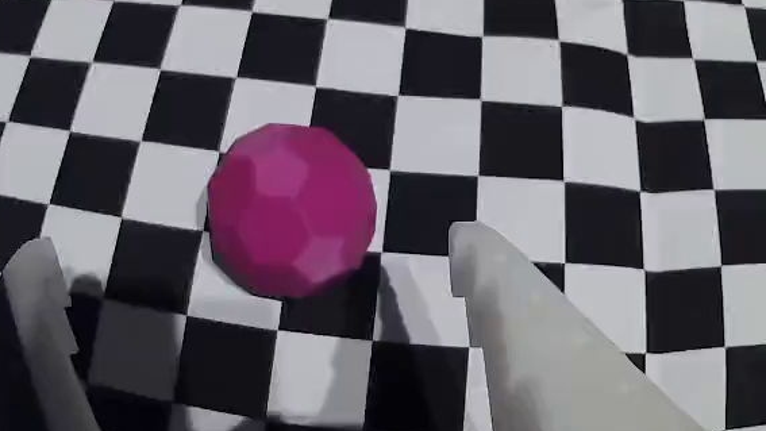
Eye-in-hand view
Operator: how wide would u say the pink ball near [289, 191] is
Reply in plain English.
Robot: I'd put it at 3.2 cm.
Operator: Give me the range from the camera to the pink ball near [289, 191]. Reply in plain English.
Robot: Its depth is about 13.2 cm.
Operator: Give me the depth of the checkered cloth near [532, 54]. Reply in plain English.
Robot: 18.6 cm or so.
